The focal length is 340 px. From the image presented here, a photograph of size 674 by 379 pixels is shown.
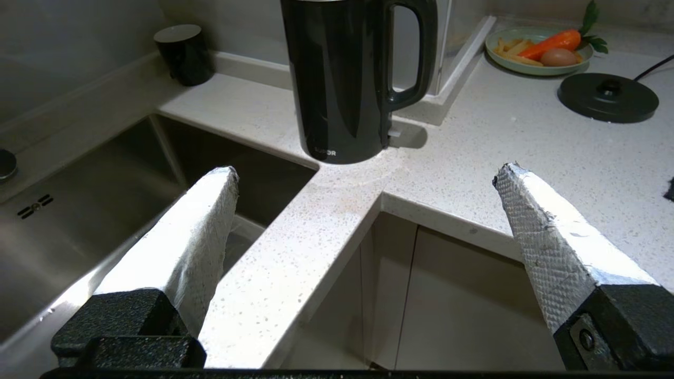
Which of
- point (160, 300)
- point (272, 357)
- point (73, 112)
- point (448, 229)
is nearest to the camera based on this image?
point (160, 300)

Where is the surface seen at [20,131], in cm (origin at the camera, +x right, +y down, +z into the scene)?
(-48.3, -9.7, 51.2)

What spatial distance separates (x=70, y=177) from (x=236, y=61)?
1.090 feet

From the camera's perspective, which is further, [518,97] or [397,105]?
[518,97]

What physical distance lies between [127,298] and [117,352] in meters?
0.012

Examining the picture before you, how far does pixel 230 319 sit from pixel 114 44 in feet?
1.742

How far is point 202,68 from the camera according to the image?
63.9cm

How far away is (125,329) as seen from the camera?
0.066m

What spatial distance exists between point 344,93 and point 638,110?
1.488ft

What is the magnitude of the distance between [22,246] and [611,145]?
2.775 feet

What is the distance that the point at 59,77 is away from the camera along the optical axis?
0.523 meters

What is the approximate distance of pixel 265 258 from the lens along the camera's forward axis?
1.227ft

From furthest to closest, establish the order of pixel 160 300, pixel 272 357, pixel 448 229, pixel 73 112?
pixel 73 112 > pixel 448 229 > pixel 272 357 > pixel 160 300

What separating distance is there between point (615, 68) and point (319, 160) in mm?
580

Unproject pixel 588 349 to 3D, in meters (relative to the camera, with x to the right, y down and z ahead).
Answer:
(0.057, 0.035, 0.077)

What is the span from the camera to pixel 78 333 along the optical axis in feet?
0.217

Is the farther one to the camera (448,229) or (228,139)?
(228,139)

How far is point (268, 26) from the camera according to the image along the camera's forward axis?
55.4 cm

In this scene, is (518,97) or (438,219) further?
(518,97)

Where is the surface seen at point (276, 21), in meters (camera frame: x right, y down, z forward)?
(-0.099, -0.277, 0.540)

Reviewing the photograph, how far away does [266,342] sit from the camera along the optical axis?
30.4 cm

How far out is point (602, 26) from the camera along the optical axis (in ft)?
2.208

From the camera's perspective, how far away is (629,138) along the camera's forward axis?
481mm
